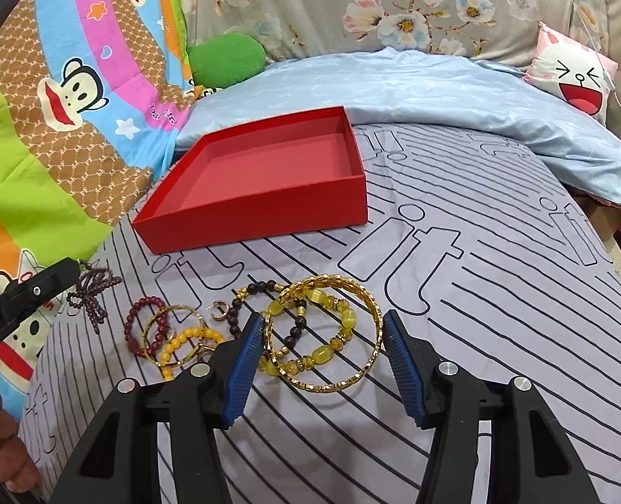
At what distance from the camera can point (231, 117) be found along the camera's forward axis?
0.46 meters

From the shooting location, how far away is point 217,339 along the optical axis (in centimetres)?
17.9

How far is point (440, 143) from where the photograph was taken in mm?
327

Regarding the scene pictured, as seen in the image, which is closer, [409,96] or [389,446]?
[389,446]

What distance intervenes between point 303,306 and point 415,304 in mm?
79

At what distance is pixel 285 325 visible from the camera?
0.600 feet

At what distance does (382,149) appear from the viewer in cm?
33.6

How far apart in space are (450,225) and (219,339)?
0.707 feet

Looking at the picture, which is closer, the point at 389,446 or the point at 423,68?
the point at 389,446

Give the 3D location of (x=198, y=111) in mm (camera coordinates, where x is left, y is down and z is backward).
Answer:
(305, -373, -594)

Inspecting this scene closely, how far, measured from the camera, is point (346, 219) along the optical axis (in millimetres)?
224

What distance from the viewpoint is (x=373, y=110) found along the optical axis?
38.3 centimetres

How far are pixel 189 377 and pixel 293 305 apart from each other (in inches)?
4.94

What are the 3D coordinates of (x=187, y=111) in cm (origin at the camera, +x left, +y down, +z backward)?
(32.3, -36.3, -56.4)

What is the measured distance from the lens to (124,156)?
427 mm

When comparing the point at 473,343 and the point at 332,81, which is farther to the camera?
the point at 332,81

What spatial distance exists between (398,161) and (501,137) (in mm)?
228

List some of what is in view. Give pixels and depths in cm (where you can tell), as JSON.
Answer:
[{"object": "yellow bead bracelet", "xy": [318, 350]}, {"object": "white-pink face pillow", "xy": [573, 74]}, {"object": "orange bead bracelet", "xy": [186, 342]}, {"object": "light blue quilt", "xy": [430, 89], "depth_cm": 45.0}, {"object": "dark red bead bracelet", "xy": [145, 329]}, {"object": "green cushion", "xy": [226, 59], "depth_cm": 81.6}]
